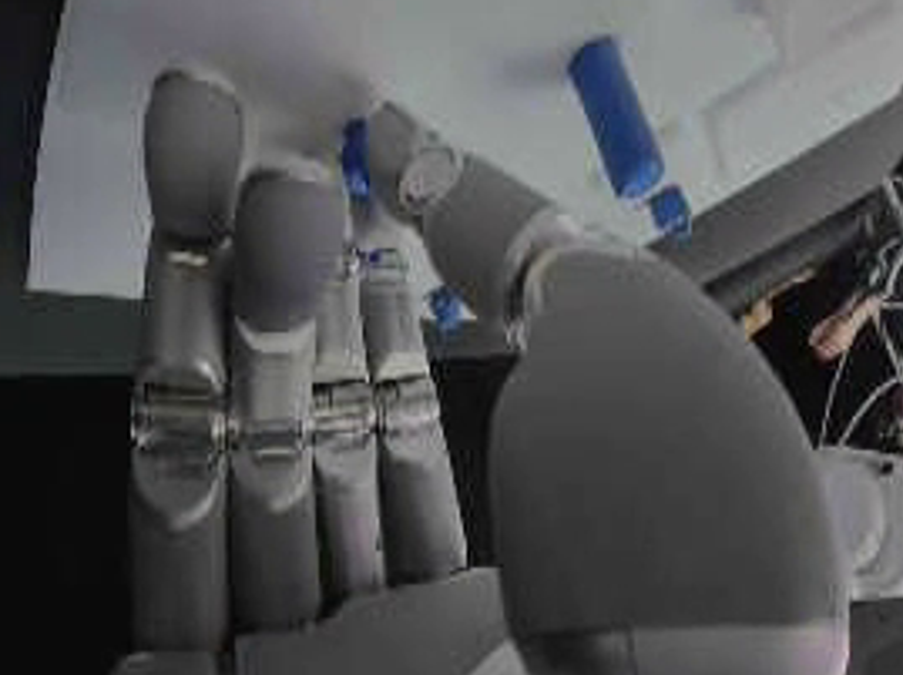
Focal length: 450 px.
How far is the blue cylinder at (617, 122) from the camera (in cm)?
11.6
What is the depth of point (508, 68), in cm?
13.6
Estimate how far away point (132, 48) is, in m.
0.08
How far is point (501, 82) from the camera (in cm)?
14.1
